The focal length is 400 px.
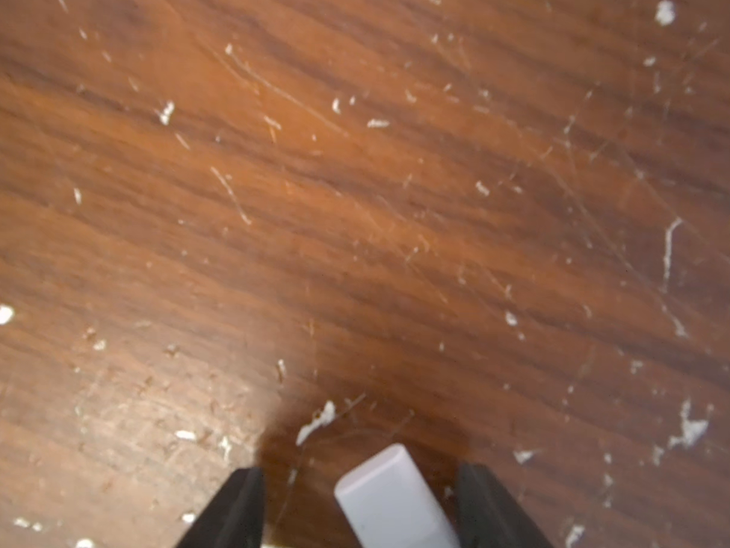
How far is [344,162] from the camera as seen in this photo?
100 millimetres

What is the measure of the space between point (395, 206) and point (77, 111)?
0.08 metres

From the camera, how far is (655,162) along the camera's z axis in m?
0.10

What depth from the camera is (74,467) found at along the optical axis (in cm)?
10.0

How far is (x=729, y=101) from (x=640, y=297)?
48 mm

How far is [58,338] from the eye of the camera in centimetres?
9.9

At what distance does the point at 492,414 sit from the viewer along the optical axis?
10.3 centimetres

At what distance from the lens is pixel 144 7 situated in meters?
0.10

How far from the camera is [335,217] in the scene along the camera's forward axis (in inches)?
3.95

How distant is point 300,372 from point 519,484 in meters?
0.06

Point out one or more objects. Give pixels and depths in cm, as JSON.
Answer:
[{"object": "white usb flash drive", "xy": [404, 531], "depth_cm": 9.7}]

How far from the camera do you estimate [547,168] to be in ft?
0.33

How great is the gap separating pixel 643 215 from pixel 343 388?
8.2 centimetres

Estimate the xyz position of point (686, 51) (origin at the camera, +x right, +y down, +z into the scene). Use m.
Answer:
(0.076, -0.050, 0.101)

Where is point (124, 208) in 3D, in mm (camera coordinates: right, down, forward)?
(-61, -16, 99)
